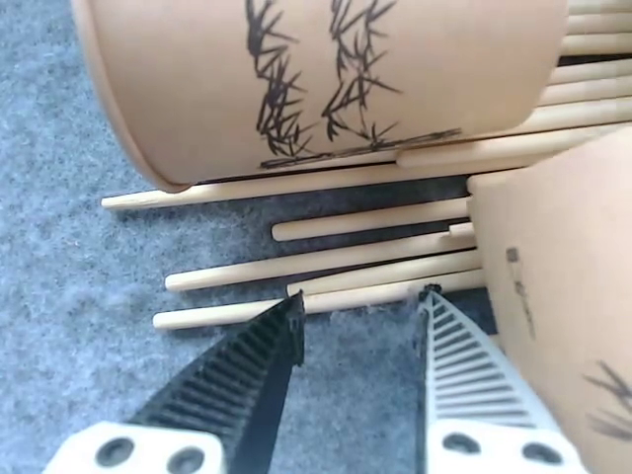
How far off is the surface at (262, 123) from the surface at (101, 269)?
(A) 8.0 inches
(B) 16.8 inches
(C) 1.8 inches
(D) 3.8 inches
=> D
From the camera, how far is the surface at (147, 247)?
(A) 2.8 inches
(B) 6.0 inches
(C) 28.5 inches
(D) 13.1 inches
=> B
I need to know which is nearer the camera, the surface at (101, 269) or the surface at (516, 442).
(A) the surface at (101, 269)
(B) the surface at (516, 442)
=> B
